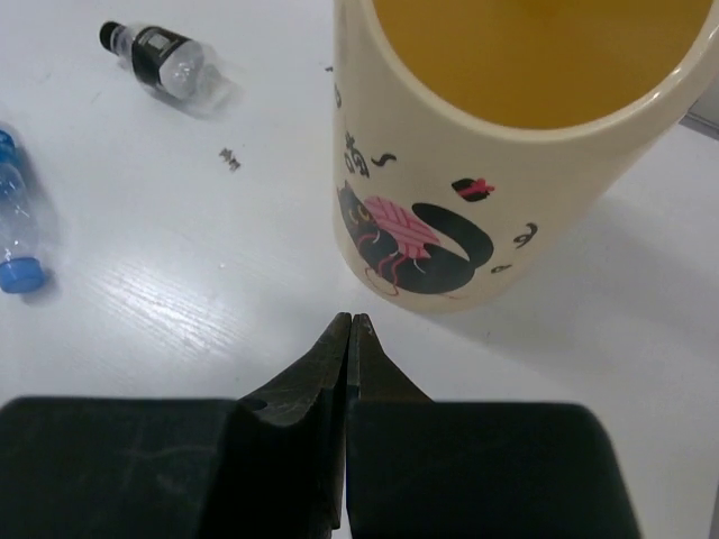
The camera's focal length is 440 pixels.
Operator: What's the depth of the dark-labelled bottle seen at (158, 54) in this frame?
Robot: 17.4in
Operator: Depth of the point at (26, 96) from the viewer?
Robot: 18.9in
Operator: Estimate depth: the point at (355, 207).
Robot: 13.1in
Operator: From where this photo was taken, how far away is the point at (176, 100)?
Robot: 19.4in
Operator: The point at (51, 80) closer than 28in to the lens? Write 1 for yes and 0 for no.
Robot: 1
